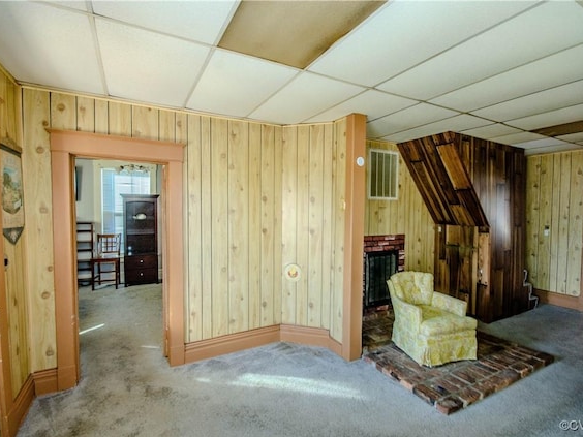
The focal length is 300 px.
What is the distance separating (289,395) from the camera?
2.47 m

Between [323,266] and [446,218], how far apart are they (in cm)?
236

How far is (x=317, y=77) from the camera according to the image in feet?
6.94

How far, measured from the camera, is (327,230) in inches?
130

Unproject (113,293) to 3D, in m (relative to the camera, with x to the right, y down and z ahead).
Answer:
(-3.20, 1.35, 5.32)

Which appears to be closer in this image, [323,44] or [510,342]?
[323,44]

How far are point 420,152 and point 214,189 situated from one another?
2785 millimetres

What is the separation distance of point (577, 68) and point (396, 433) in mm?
2730

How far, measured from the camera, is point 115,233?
20.5 ft

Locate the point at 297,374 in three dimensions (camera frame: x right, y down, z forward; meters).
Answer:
(0.05, 1.47, 2.78)

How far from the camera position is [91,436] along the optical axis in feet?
6.63

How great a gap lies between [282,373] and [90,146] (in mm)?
2662

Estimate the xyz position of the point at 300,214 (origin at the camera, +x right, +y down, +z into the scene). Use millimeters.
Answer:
(102, -47, 3415)

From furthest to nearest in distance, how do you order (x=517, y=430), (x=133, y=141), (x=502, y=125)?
1. (x=502, y=125)
2. (x=133, y=141)
3. (x=517, y=430)

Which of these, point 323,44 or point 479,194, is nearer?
point 323,44

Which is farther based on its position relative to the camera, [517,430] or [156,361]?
[156,361]

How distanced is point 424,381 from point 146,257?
5250mm

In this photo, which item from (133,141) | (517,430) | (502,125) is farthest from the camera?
(502,125)

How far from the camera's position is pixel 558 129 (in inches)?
133

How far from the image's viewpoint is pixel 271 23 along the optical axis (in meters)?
1.51

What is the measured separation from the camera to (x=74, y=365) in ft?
8.42

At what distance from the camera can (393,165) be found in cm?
423

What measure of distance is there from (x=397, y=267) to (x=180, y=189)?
317cm
